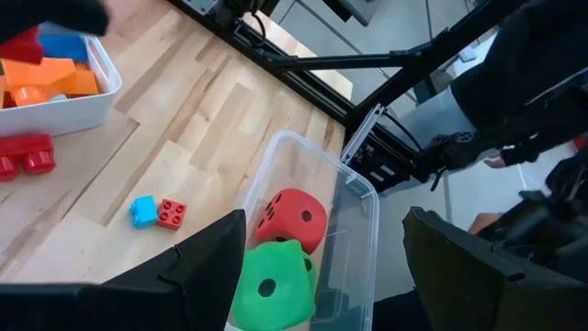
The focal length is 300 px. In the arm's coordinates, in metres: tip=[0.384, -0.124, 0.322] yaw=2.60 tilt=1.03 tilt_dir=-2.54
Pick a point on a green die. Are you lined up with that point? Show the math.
Green die: at (274, 295)
Spot straight below the gripper: (147, 307)
Gap right in the picture ≈ 0.088 m
Gap up in the picture ≈ 0.004 m
Picture right, in the arm's axes = (cos(yaw), sin(yaw)) = (cos(2.60), sin(2.60)) = (-0.857, 0.516)
Picture up, in the arm's axes = (-sin(yaw), cos(yaw)) = (-0.516, -0.857)
Move = gap right × picture right + gap up × picture up = 0.088 × (-0.857, 0.516) + 0.004 × (-0.516, -0.857) = (-0.077, 0.042) m
Target = tip + move = (0.384, -0.124) + (-0.077, 0.042) = (0.307, -0.082) m
Distance to move = √((-0.077)² + 0.042²) = 0.088 m
Lined up (within 0.02 m)? 0.088 ≥ 0.02, so no
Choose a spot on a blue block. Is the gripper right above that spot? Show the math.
Blue block: at (143, 208)
Spot straight below the gripper: (147, 307)
Gap right in the picture ≈ -0.034 m
Gap up in the picture ≈ 0.108 m
Picture right, in the arm's axes = (cos(yaw), sin(yaw)) = (cos(2.60), sin(2.60)) = (-0.857, 0.516)
Picture up, in the arm's axes = (-sin(yaw), cos(yaw)) = (-0.516, -0.857)
Move = gap right × picture right + gap up × picture up = -0.034 × (-0.857, 0.516) + 0.108 × (-0.516, -0.857) = (-0.027, -0.110) m
Target = tip + move = (0.384, -0.124) + (-0.027, -0.110) = (0.357, -0.234) m
Distance to move = √((-0.027)² + (-0.110)²) = 0.113 m
Lined up (within 0.02 m)? 0.113 ≥ 0.02, so no
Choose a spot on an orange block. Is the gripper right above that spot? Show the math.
Orange block: at (51, 76)
Spot straight below the gripper: (147, 307)
Gap right in the picture ≈ -0.168 m
Gap up in the picture ≈ 0.225 m
Picture right, in the arm's axes = (cos(yaw), sin(yaw)) = (cos(2.60), sin(2.60)) = (-0.857, 0.516)
Picture up, in the arm's axes = (-sin(yaw), cos(yaw)) = (-0.516, -0.857)
Move = gap right × picture right + gap up × picture up = -0.168 × (-0.857, 0.516) + 0.225 × (-0.516, -0.857) = (0.028, -0.280) m
Target = tip + move = (0.384, -0.124) + (0.028, -0.280) = (0.412, -0.404) m
Distance to move = √(0.028² + (-0.280)²) = 0.281 m
Lined up (within 0.02 m)? 0.281 ≥ 0.02, so no
